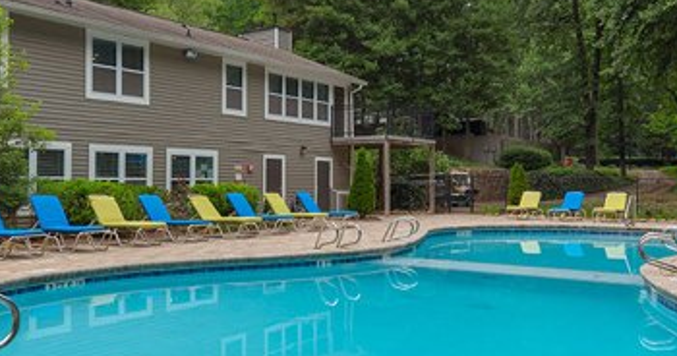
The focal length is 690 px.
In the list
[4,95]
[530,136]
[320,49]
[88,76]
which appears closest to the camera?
[4,95]

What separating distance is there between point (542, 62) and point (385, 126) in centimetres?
1346

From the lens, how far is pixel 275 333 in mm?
7065

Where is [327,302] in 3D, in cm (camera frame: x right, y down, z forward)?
(-15, 160, 887)

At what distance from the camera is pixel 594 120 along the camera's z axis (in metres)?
32.0

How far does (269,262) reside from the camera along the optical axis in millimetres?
10892

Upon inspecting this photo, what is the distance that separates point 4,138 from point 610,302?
976 cm

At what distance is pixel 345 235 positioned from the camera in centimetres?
1544

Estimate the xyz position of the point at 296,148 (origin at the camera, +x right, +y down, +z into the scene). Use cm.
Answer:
(-132, -93, 2133)

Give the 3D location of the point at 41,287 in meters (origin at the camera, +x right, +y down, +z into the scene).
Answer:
(-3.71, 1.37, 8.21)

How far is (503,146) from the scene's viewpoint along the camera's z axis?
3979cm

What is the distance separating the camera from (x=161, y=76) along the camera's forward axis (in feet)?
54.2

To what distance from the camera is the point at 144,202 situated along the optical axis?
44.1 ft

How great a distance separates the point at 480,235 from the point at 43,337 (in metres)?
13.7

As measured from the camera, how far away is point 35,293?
26.4 feet

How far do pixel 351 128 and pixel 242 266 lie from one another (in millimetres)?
13689

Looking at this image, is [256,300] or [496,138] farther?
[496,138]

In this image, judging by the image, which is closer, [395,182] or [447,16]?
[395,182]

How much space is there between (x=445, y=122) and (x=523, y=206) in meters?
10.5

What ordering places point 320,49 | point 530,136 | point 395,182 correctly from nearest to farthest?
point 395,182 → point 320,49 → point 530,136

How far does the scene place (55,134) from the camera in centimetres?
1286

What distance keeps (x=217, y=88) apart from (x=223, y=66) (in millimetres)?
645
